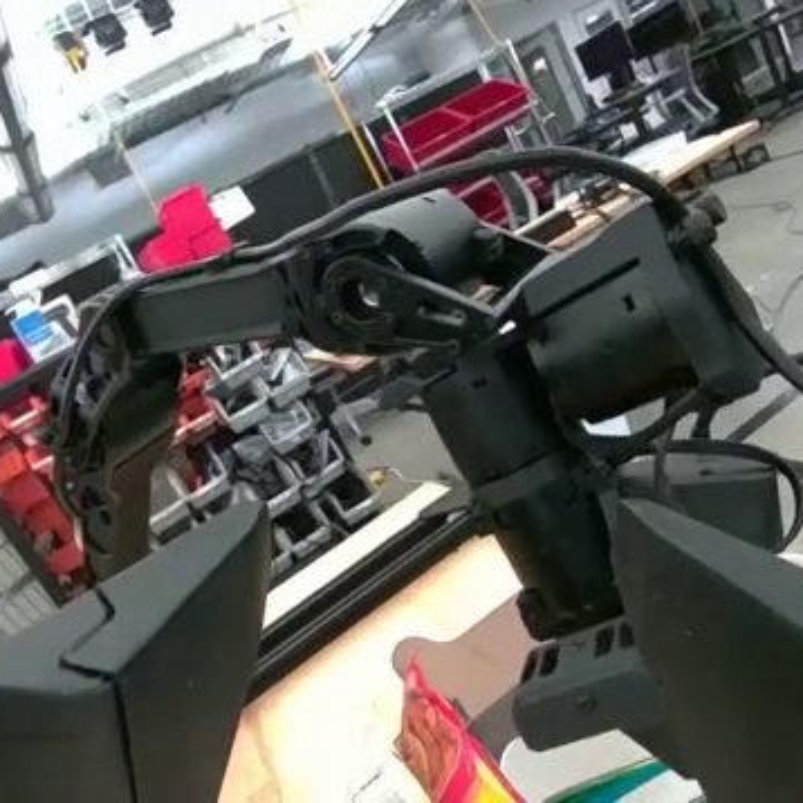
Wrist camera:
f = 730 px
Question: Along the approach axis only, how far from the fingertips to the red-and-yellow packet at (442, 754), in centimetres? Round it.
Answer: Roughly 16 cm

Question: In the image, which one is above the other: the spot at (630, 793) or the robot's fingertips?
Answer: The robot's fingertips

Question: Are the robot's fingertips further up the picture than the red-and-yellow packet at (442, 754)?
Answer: Yes

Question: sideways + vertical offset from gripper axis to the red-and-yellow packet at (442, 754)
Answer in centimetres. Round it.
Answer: Right 2 cm / down 21 cm

